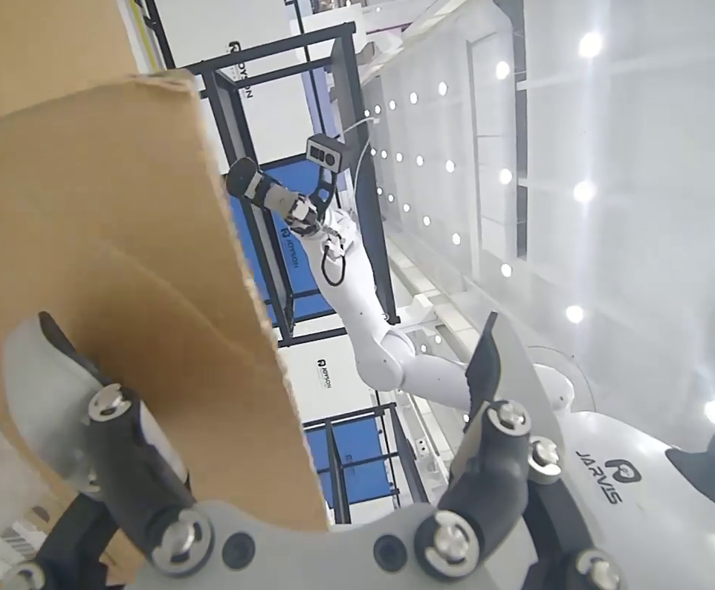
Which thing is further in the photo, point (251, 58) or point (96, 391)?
point (251, 58)

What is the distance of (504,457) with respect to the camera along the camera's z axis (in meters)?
0.07

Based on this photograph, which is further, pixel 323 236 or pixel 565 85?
pixel 565 85

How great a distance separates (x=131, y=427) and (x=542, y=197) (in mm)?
5400

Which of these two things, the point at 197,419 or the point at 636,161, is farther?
the point at 636,161

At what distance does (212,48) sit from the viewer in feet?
8.25

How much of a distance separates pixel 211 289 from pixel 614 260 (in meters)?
5.14

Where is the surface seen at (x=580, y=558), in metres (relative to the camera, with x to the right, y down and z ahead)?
(0.044, 0.051, 0.070)

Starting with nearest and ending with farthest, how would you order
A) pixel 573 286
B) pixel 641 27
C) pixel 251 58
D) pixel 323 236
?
1. pixel 323 236
2. pixel 251 58
3. pixel 641 27
4. pixel 573 286

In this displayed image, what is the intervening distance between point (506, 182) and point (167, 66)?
432.4 centimetres

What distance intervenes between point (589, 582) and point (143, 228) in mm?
125

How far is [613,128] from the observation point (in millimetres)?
3885

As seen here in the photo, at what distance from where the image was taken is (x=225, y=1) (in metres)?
2.41

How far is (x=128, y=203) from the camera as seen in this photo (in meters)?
0.09

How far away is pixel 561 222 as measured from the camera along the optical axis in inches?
183.17

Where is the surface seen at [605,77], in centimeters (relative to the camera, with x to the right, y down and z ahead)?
(255.2, -223.7, 378.6)

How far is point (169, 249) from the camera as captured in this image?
0.301ft

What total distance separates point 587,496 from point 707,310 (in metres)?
4.63

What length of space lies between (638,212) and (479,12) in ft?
10.13

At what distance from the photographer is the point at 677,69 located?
10.803 feet

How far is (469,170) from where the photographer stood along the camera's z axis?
548.0 centimetres

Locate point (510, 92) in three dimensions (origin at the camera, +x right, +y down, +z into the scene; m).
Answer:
(1.917, -2.538, 4.627)

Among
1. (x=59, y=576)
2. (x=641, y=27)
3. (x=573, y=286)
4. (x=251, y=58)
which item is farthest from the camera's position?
(x=573, y=286)
